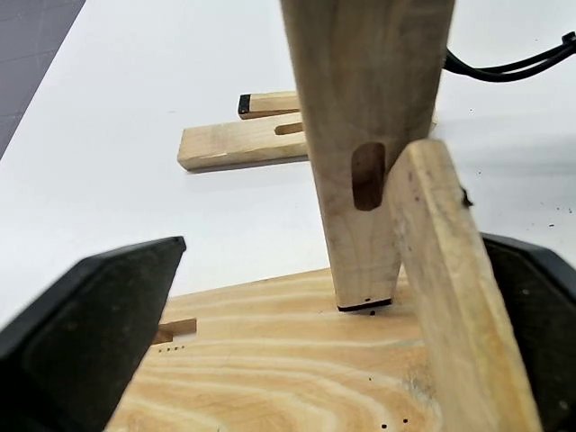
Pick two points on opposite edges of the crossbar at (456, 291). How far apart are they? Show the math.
True size ≈ 2.1 cm
Edge pixels: (413, 302), (496, 282)
Apparent size = √((496 − 413)² + (302 − 282)²) = 85 px
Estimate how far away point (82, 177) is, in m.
0.29
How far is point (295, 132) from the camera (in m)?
0.26
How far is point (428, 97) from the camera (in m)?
0.07
